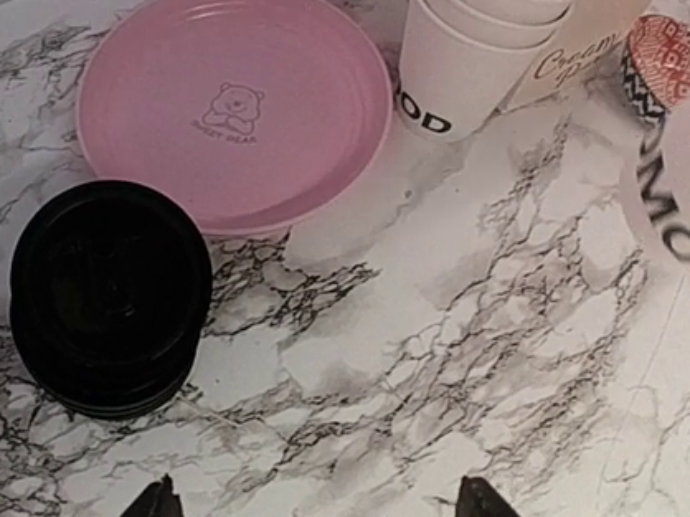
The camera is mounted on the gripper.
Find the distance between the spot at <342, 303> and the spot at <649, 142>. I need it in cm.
18.8 cm

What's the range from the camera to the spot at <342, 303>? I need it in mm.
317 mm

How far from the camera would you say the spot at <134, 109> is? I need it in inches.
13.1 in

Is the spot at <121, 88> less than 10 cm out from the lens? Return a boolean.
False

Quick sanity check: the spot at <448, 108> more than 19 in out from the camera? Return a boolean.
False

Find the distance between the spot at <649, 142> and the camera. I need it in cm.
18.6 cm

